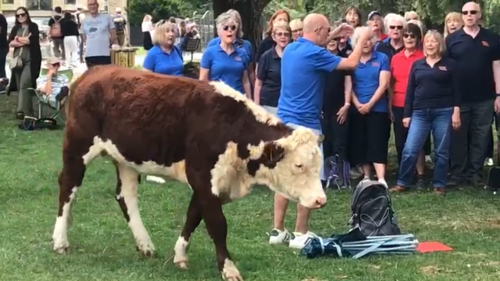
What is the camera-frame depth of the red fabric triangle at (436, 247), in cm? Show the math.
Opposite edges: (416, 250), (451, 247)
Real size across the line of sight ≈ 29.7 cm
Size in pixels = sqrt((451 - 416)^2 + (250 - 247)^2) = 35 px
Focal length ≈ 880 px
Distance = focal length * real size / size in pixels = 880 * 29.7 / 35 = 746.7 cm
